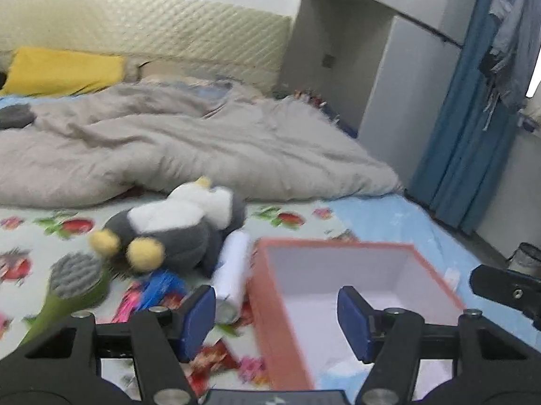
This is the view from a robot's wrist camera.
Suppose the image is mirrored so that its top and bottom trade places. Is the blue packet at 156,288 then on the right or left side? Left.
If the bin at 531,257 were slid sideways to the farther side edge of the photo, which edge would it reach, right or left? Left.
